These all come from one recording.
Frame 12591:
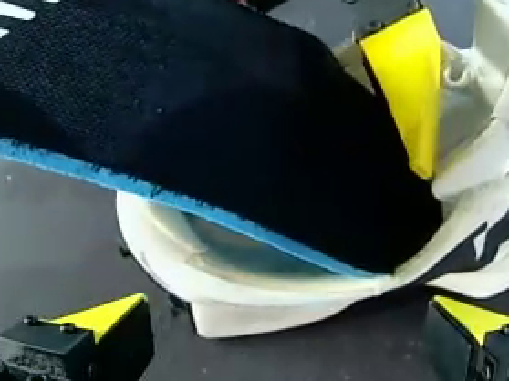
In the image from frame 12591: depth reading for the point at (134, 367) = 9.9 centimetres
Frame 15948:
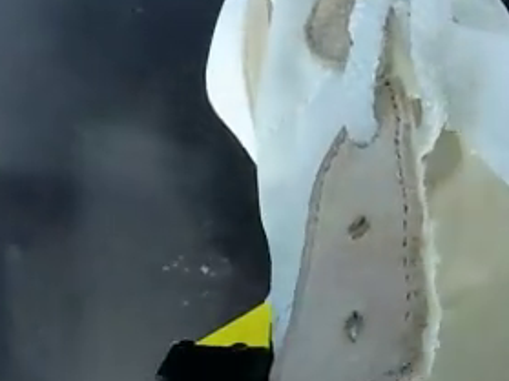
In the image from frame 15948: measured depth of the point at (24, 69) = 26.1 centimetres
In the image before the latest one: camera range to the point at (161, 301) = 21.0 centimetres
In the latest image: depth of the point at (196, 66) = 22.4 centimetres
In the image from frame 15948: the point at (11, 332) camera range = 28.1 centimetres
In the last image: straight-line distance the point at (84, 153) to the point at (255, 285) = 14.4 centimetres
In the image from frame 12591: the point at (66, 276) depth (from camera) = 22.1 centimetres
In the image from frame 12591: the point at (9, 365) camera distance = 6.5 centimetres
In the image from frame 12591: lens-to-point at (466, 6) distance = 29.6 centimetres
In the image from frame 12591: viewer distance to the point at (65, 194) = 24.6 centimetres
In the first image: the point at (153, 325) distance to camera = 20.4 centimetres
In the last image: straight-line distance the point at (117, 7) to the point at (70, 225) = 15.6 centimetres
